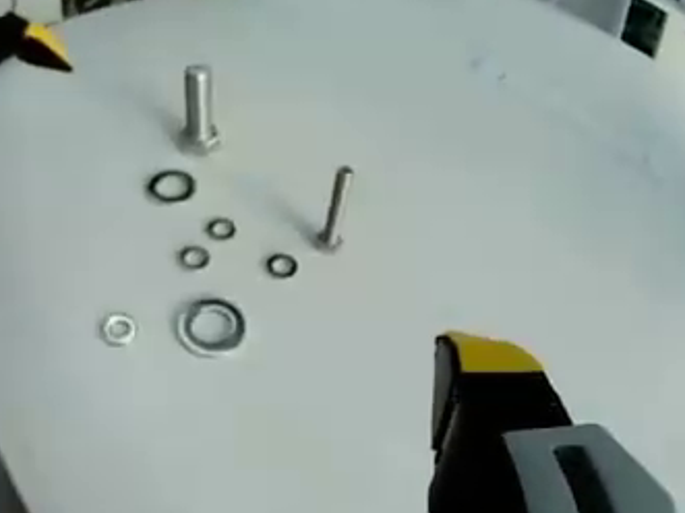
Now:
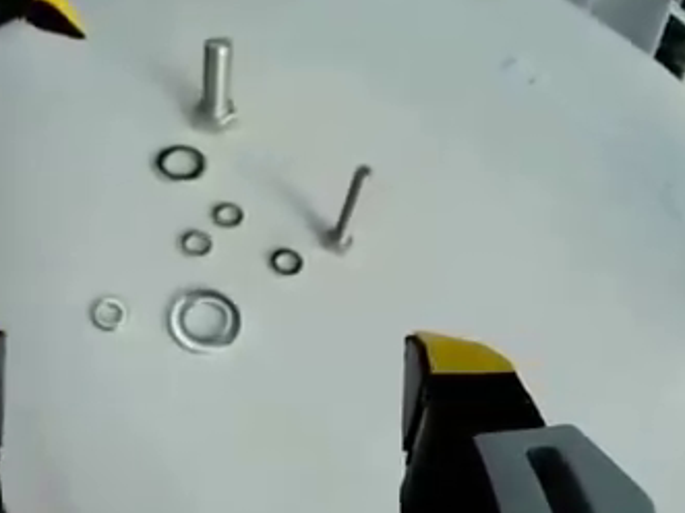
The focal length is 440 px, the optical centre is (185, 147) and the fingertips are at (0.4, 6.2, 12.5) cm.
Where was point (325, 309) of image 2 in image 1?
[325, 306]
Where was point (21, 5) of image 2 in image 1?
[12, 44]
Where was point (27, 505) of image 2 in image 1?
out of view
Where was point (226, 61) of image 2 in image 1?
[206, 86]
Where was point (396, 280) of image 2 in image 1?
[389, 274]
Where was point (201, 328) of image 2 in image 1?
[208, 334]
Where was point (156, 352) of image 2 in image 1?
[166, 361]
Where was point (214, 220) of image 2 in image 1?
[208, 235]
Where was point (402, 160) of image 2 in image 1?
[382, 162]
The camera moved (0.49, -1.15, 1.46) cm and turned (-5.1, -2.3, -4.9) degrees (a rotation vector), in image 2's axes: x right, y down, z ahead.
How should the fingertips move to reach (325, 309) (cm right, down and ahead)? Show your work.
Match in image 1: (325, 306)
Lens distortion: large, but it has little effect on this depth
With the camera's turn undone = (325, 306) rotated by (5.1, 2.3, 4.9) degrees = (328, 277)
Disparity in y = 277 − 309 = -32 px
Pixels from centre = 277 − 147 = 130 px
Depth = (focal length × move down − pixels from centre × move ahead) / disparity = (440 × (-1.15) − 130 × 1.46) / (-32) = (-506 − 189.8) / (-32) = -695.8 / (-32) = 21.7 cm
Right of the camera ≈ 7.6 cm
Down from the camera ≈ 8.8 cm
From the fingertips = (right, down, depth) − fingertips = (7.6, 8.8, 21.7) − (0.4, 6.2, 12.5) = (7.2, 2.6, 9.2) cm
Between the fingers? no
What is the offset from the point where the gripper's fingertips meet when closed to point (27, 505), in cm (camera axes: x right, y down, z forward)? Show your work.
Match in image 1: out of view, so can't triangulate
Depth by eye ≈ 13.4 cm
Right of the camera ≈ -6.8 cm
Down from the camera ≈ 15.6 cm
From the fingertips = (right, down, depth) − fingertips = (-6.8, 15.6, 13.4) − (0.4, 6.2, 12.5) = (-7.2, 9.4, 0.9) cm
Between the fingers? no
